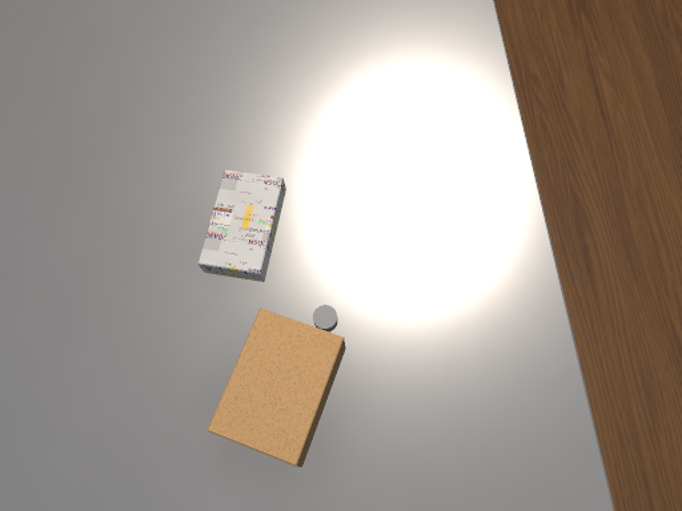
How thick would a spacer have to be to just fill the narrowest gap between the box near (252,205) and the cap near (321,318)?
0.047 m
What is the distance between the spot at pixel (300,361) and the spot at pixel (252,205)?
0.129 m
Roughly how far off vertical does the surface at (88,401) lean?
90 degrees
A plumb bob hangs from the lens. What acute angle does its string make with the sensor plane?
69 degrees
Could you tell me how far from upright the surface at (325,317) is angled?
90 degrees
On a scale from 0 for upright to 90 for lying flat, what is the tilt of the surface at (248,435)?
90 degrees
